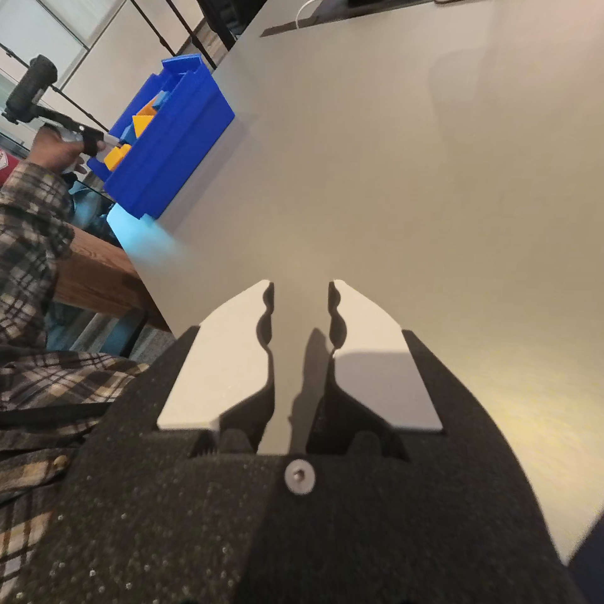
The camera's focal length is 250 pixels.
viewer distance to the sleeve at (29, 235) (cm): 45
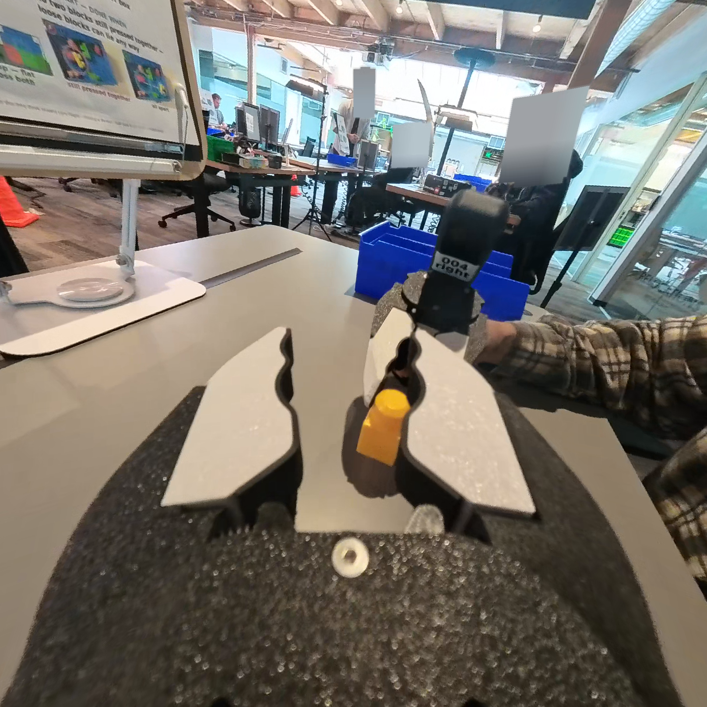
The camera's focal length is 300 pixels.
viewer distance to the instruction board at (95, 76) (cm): 28
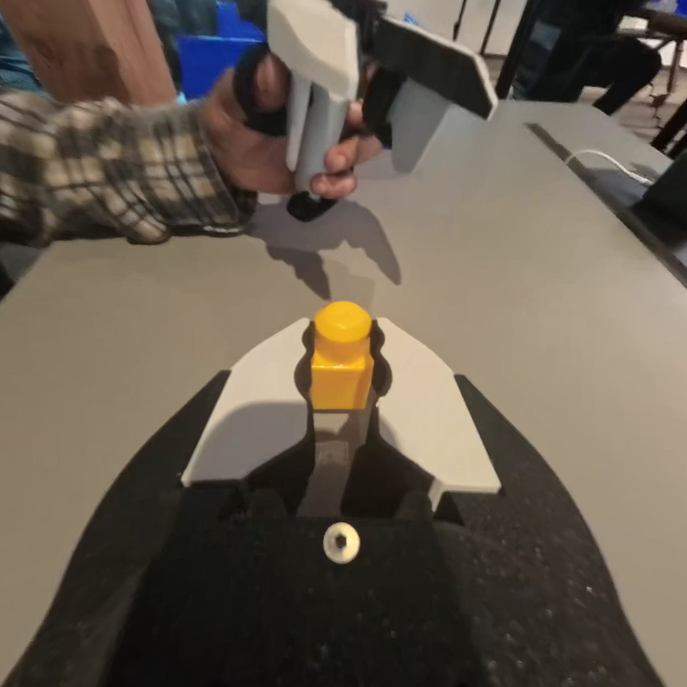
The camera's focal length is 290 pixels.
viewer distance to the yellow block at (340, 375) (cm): 14
